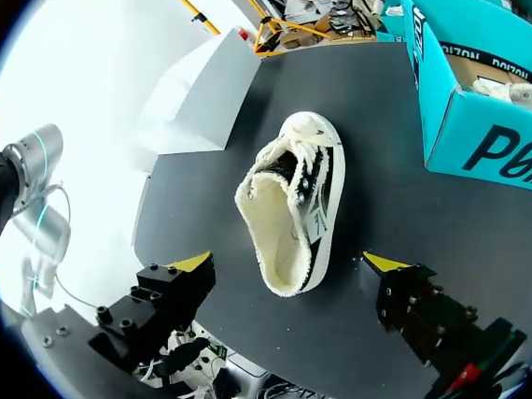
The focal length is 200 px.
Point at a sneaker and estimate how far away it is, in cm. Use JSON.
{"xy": [288, 194], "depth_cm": 18.4}
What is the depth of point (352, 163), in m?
0.271
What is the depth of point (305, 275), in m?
0.205
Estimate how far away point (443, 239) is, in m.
0.182
